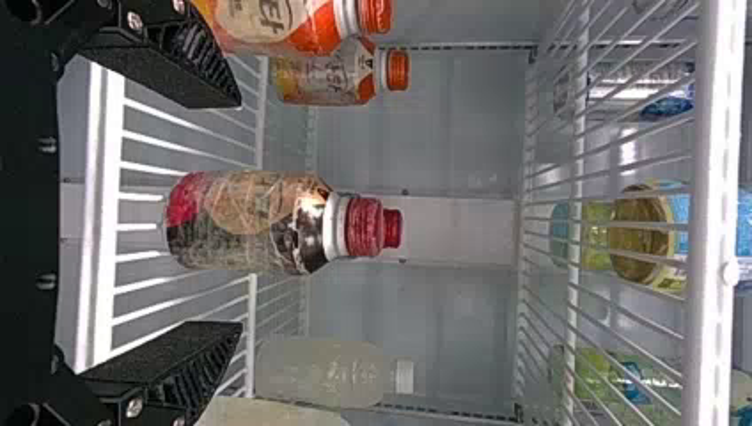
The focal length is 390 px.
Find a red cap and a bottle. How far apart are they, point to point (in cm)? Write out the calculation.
Red cap: pixel (380, 23), depth ≈ 23.8 cm
Bottle: pixel (259, 222), depth ≈ 22.2 cm
Offset in the image plane ≈ 14.1 cm
Depth offset = 23.8 - 22.2 = 1.6 cm
Straight-line distance = √(offset in the image plane² + depth offset²) = √(14.1² + 1.6²) = 14.2 cm
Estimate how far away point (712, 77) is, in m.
0.15
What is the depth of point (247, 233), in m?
0.22
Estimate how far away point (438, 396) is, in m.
0.52
